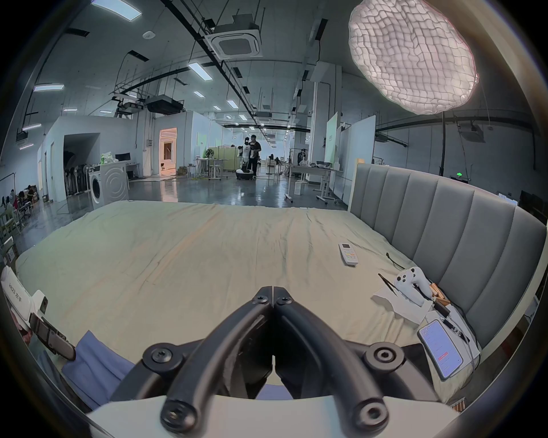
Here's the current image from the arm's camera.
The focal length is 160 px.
Operator: Is the spot at (367, 325) nearer to the camera than the spot at (277, 111), or the other way round?
Robot: spot at (367, 325)
Operator: How far do you reckon the spot at (277, 111) is from the spot at (294, 124) (meters)? Digits only.
Robot: 1.08
Operator: Depth of the spot at (173, 275) from the viewer (meters)? Digits only.
Robot: 0.37
Operator: What's the straight distance from the spot at (367, 325) over to the spot at (291, 338) (meters)? Digits only.
Robot: 0.33
Operator: how far between the spot at (278, 155) and the spot at (173, 275)
Measure in meters. Digits only.
Robot: 6.97
Operator: Work out which of the spot at (291, 338) and the spot at (294, 124) is closer to the camera.
Robot: spot at (291, 338)
Operator: What's the z-distance of the spot at (289, 112) from the camera (meters)? Digits only.
Robot: 6.47
